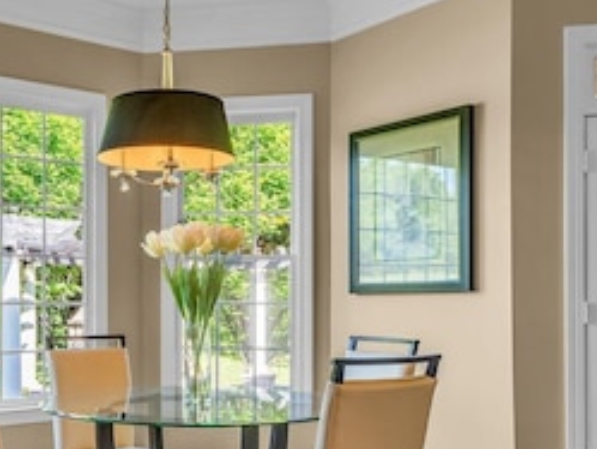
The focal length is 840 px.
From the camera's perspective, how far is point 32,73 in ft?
15.5

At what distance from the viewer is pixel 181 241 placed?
3008 mm

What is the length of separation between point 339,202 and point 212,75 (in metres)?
1.10

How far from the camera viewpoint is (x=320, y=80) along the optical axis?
17.1 feet

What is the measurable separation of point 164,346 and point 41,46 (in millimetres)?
1900

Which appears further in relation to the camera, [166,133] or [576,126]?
[576,126]

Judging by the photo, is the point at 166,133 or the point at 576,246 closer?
the point at 166,133

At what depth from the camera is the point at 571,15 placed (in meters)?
4.37

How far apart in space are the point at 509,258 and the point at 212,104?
1.98 meters

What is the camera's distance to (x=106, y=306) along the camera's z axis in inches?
193

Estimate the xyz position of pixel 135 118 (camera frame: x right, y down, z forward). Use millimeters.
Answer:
(-548, -352, 2798)

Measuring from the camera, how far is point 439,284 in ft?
14.9

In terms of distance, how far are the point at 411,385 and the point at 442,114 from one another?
2466mm

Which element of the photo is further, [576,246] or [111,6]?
[111,6]

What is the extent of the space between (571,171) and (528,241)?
1.23 feet

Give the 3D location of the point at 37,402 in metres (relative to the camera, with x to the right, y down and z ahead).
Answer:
(-1.49, 1.01, 4.58)

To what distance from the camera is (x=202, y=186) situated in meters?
5.15

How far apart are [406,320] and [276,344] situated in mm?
820

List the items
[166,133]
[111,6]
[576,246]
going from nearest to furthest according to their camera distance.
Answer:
[166,133]
[576,246]
[111,6]

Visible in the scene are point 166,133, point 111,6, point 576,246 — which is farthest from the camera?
point 111,6

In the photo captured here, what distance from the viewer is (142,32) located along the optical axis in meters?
5.21

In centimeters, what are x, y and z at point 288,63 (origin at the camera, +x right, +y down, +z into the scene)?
(-8, -95, 520)

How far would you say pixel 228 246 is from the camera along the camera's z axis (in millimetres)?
3071
